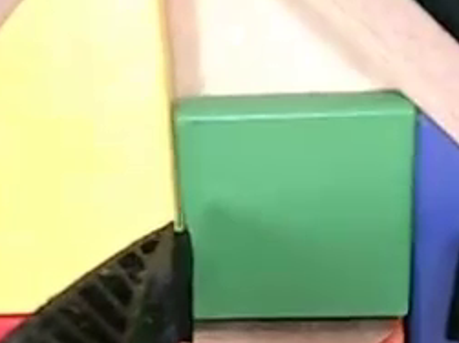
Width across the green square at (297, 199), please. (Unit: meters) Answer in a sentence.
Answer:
The green square at (297, 199) is approximately 0.04 meters in width.
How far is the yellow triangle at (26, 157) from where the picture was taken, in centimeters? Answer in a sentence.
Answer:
From the lens, the yellow triangle at (26, 157) is about 13 centimeters away.
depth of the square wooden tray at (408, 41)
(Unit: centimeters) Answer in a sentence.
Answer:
The range from the camera to the square wooden tray at (408, 41) is 12 centimeters.
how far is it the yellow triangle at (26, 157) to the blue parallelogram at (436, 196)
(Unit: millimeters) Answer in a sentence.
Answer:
A straight line from the yellow triangle at (26, 157) to the blue parallelogram at (436, 196) would be 65 millimeters long.
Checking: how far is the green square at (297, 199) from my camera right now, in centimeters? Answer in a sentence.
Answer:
The green square at (297, 199) lies at roughly 13 centimeters from the camera.
